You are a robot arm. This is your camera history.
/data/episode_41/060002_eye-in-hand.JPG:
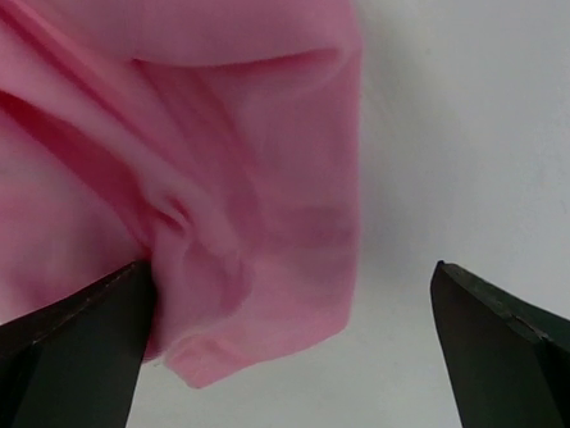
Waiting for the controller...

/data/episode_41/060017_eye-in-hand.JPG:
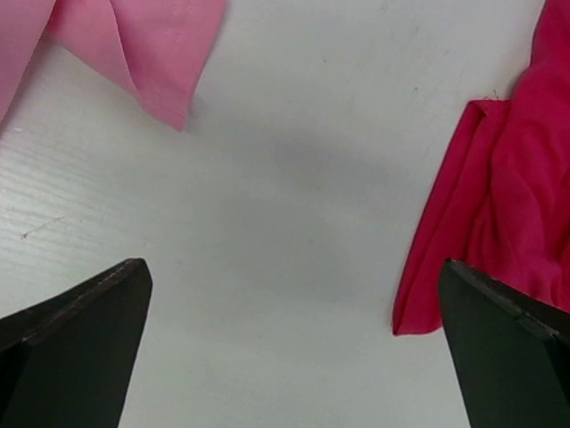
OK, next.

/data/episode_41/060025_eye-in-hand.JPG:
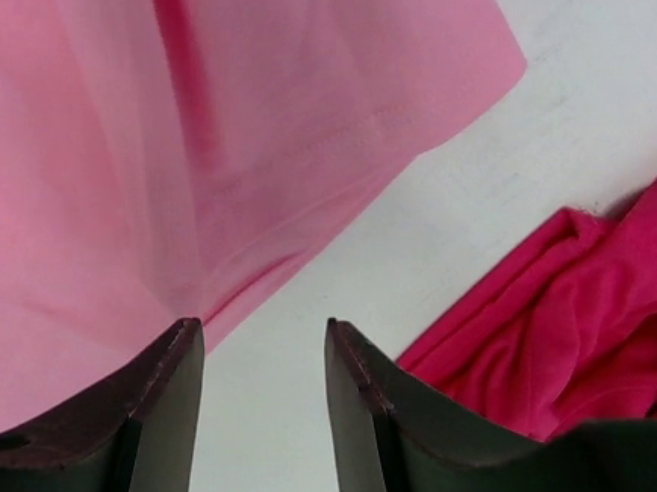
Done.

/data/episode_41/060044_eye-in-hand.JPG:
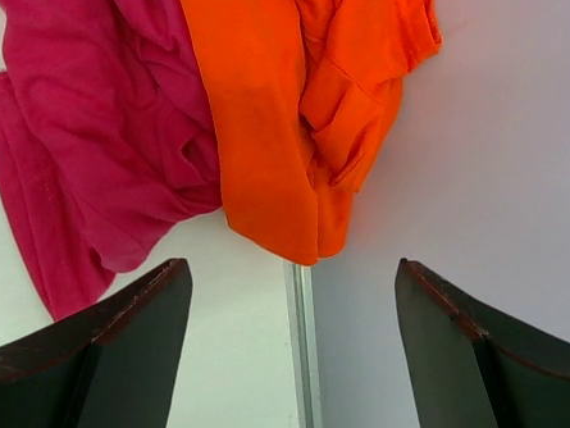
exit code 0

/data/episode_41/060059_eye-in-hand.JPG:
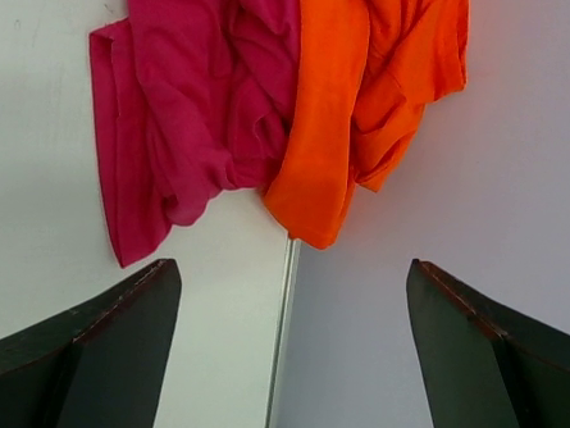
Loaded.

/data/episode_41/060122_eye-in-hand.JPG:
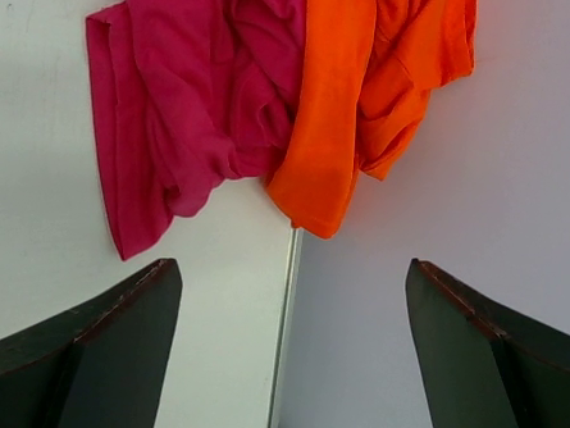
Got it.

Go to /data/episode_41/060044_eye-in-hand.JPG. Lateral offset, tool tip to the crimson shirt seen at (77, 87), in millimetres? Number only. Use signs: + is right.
-123
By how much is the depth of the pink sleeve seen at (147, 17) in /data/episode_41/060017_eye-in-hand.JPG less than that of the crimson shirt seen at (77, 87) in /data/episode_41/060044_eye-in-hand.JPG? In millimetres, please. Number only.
57
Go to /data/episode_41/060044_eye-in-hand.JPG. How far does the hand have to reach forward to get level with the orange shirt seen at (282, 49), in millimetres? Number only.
181
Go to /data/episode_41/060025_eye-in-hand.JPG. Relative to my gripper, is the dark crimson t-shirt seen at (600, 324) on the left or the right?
right
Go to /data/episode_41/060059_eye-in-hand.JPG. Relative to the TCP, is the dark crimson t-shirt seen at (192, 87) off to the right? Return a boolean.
False
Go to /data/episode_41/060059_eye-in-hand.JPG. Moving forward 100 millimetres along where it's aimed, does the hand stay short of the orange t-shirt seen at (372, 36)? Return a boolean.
True
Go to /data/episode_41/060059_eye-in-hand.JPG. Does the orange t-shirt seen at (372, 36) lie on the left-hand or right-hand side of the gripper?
right
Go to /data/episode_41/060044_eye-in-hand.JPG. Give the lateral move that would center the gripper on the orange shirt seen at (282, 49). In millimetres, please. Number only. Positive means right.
-6
